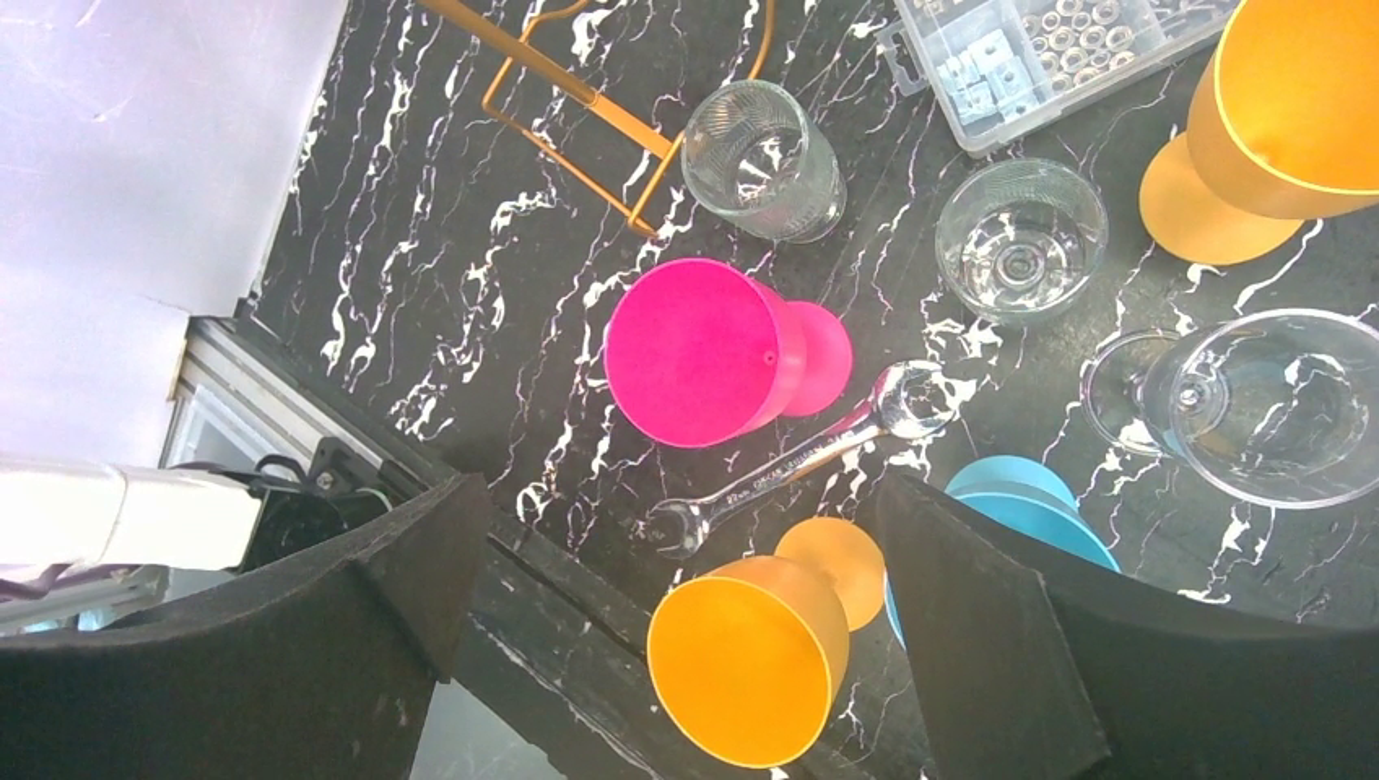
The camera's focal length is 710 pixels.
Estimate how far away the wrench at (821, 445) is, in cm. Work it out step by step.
Physical size ≈ 21.9 cm
Edge pixels: (640, 536), (922, 395)
Size in the image = sqrt((922 - 640)^2 + (536 - 395)^2) = 315 px
Distance from the camera = focal length * physical size / size in the image = 710 * 21.9 / 315 = 49.4 cm
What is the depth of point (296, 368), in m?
0.663
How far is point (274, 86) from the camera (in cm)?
65.2
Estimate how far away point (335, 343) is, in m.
0.638
